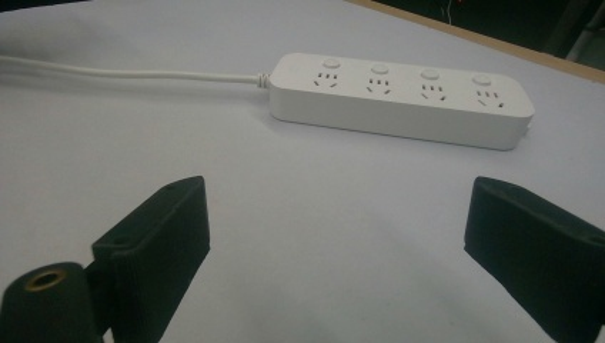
Suppose the robot wants the power strip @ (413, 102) dead centre in its view. Should it rotate the camera left or right?
Answer: Right
Pulling the power strip toward the side edge of the photo it's farthest from: right or left?
Answer: Left
